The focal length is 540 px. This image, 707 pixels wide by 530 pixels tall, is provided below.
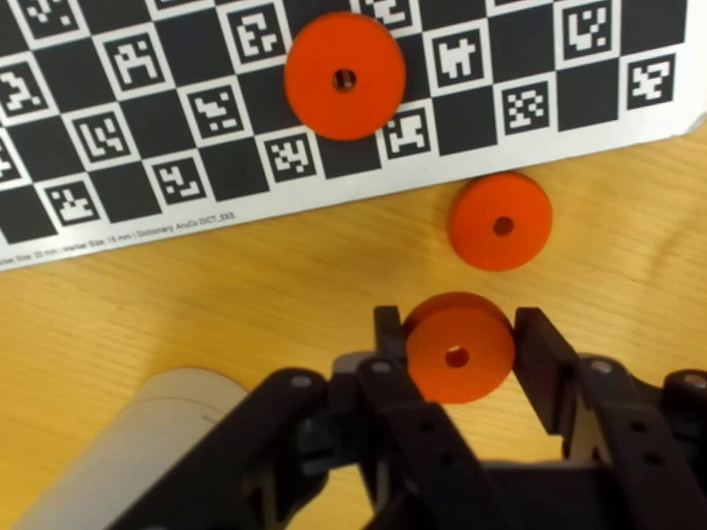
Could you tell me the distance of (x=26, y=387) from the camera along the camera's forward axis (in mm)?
236

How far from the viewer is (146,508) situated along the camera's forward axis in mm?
84

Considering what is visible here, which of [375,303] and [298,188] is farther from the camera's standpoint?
[375,303]

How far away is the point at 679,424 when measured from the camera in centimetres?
11.4

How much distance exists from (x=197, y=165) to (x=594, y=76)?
0.136m

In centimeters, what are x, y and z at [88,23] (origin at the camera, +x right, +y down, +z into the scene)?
(-8.1, -7.4, 16.8)

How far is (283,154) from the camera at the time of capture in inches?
7.35

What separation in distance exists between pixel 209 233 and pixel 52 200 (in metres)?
0.055

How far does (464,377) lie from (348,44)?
106 millimetres

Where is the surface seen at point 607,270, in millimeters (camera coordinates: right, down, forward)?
(100, 2, 210)

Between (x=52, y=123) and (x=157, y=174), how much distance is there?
0.036 m

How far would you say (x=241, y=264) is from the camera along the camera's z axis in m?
0.212

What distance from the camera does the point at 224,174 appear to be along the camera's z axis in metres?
0.190

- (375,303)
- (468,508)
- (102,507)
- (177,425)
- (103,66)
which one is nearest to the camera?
(468,508)

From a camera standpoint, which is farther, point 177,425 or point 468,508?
point 177,425

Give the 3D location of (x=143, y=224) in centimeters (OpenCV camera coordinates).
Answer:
(-7.7, -1.5, 19.9)

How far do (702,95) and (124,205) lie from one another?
20.2cm

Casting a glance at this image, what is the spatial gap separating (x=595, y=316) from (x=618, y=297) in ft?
0.038

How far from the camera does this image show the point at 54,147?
0.612 ft

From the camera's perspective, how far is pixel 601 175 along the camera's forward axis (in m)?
0.195

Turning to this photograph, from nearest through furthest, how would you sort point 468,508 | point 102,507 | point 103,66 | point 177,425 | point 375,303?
1. point 468,508
2. point 102,507
3. point 103,66
4. point 177,425
5. point 375,303

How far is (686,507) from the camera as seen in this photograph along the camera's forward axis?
0.075 meters

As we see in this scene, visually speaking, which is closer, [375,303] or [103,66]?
[103,66]
